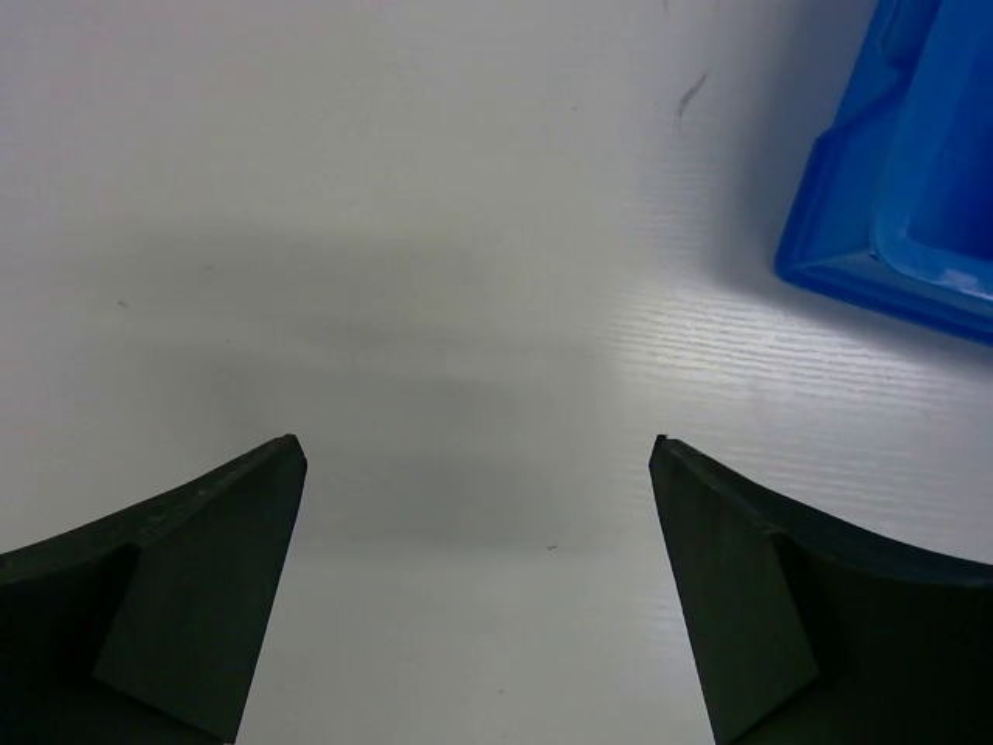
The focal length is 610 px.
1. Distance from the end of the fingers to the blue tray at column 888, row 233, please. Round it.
5 inches
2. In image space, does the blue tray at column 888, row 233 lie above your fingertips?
yes
